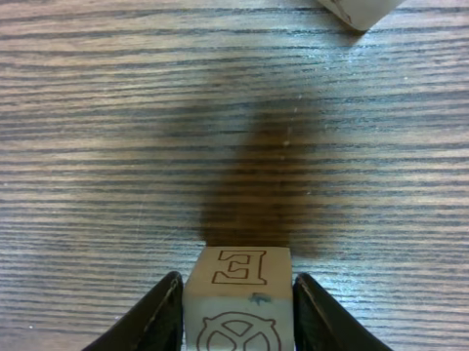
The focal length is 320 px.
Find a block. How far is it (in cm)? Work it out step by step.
Location: (237, 301)
Opposite edges: (183, 298), (291, 298)
Size in pixels = 291 - 183 = 108 px
Real size ≈ 2.9 cm
Depth = focal length × real size / size in pixels = 320 × 2.9 / 108 = 8.6 cm
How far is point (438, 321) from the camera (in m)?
0.11
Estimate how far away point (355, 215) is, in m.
0.11
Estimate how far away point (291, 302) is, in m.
0.08
